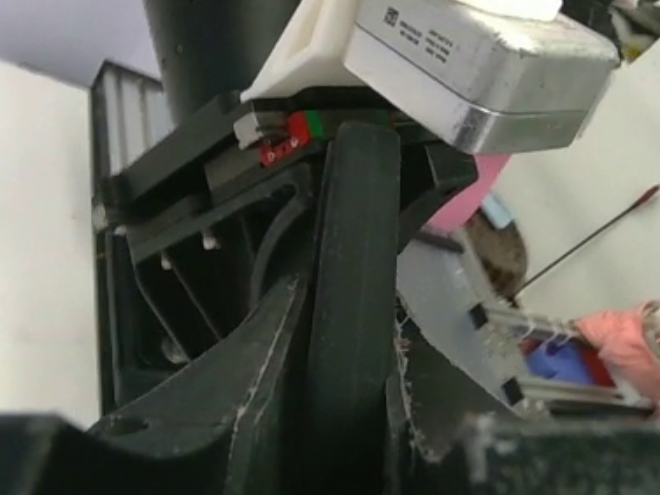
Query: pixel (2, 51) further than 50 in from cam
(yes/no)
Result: No
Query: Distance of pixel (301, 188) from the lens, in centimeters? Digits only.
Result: 16.0
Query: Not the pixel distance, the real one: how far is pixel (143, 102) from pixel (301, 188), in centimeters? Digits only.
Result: 70.8
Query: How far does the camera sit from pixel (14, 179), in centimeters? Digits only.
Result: 63.5
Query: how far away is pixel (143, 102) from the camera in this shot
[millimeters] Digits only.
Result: 817
